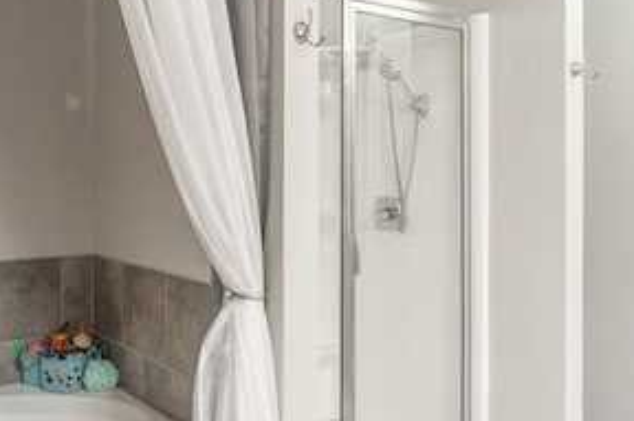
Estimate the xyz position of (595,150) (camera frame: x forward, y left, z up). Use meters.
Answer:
(3.50, -1.30, 0.31)

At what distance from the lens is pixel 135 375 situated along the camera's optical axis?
2.17 metres

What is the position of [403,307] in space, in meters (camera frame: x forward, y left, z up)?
(2.78, -0.32, -0.38)

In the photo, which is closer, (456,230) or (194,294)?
(194,294)

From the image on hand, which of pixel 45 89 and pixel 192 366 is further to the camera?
pixel 45 89

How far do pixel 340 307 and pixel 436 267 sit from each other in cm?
58

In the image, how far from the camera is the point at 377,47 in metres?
2.57

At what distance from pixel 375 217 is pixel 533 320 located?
2.39 ft

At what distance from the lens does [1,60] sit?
2189mm

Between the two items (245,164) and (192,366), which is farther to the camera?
(192,366)

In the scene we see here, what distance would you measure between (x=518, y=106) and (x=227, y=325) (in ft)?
5.65

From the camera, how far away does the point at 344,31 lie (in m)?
2.39

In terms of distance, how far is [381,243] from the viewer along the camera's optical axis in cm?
267

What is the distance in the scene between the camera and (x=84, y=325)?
2.43 m

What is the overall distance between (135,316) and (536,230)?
158cm

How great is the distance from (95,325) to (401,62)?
1.60 metres

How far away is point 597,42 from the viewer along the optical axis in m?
3.48

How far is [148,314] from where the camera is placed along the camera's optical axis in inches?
82.3

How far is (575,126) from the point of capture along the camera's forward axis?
2.70 m

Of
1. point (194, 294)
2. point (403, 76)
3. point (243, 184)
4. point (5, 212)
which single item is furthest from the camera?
point (403, 76)

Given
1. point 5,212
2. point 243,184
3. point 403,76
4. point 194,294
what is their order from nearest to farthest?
point 243,184
point 194,294
point 5,212
point 403,76

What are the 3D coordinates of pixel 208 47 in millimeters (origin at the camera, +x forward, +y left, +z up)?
(1346, 237, 352)

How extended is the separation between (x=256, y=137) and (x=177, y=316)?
27.1 inches
